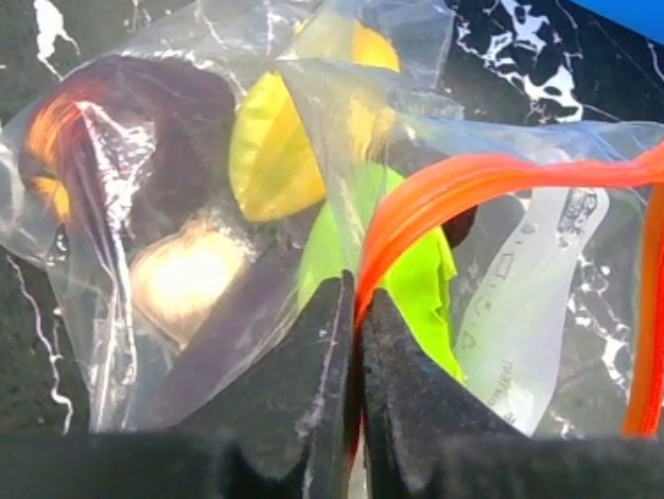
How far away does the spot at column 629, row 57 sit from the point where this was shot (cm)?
Roughly 38.8 centimetres.
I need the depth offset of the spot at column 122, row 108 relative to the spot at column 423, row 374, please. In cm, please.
It's 23.5 centimetres farther away.
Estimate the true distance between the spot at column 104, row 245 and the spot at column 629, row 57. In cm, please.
About 27.8 centimetres.
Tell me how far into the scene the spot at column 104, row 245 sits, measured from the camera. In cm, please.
Estimated at 33.3 centimetres.
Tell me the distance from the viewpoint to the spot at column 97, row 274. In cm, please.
It's 33.4 centimetres away.
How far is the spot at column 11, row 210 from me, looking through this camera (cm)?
The depth is 33.3 centimetres.
